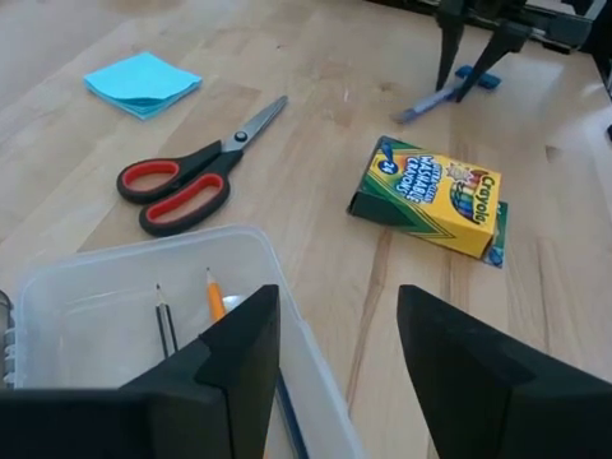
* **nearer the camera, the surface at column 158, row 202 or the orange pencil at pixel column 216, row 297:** orange pencil at pixel column 216, row 297
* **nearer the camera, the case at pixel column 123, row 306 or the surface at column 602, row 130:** case at pixel column 123, row 306
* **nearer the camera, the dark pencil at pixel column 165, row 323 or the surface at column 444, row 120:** dark pencil at pixel column 165, row 323
